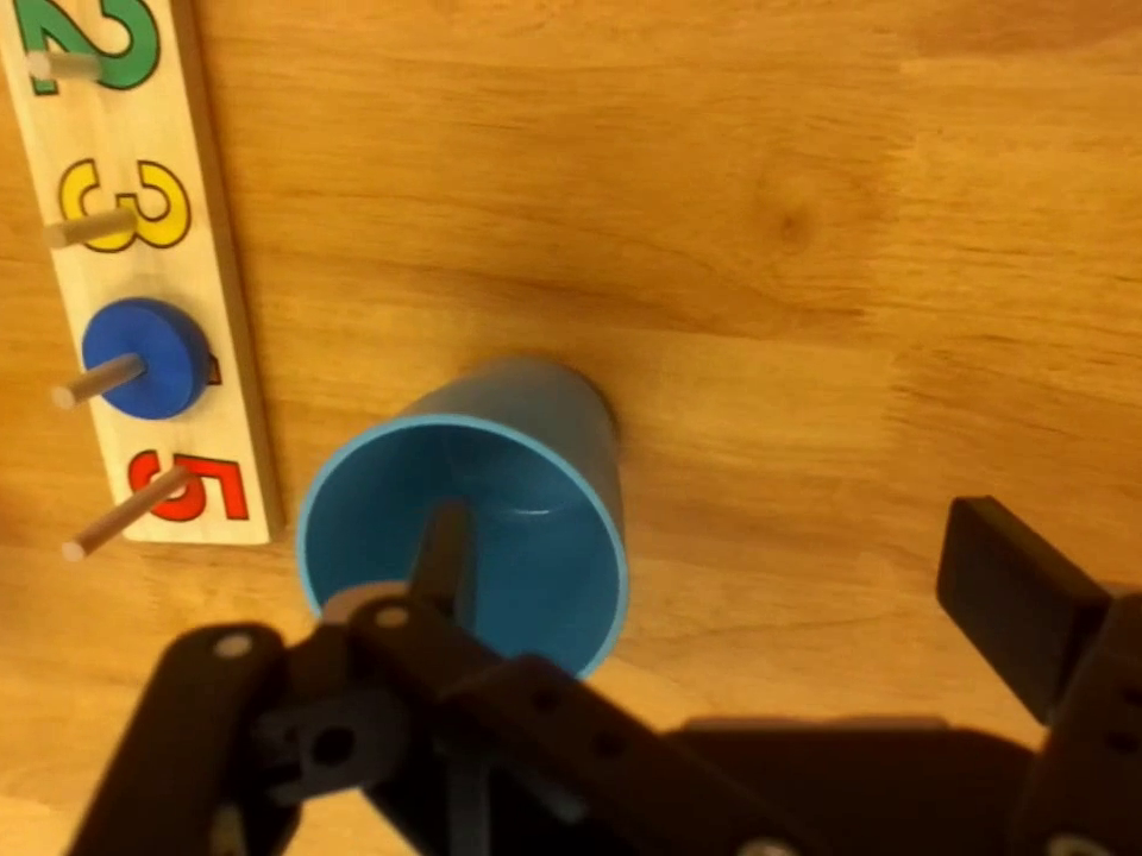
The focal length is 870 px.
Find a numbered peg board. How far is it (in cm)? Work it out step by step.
Pixel: (154, 272)
Opposite edges: (58, 284), (234, 253)
Span in pixels = √((234 - 58)² + (284 - 253)²) = 179 px
Real span ≈ 5.7 cm
Distance = focal length × real span / span in pixels = 870 × 5.7 / 179 = 27.7 cm
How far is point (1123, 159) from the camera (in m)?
0.218
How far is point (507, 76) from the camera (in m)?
0.235
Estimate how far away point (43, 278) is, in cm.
28.1
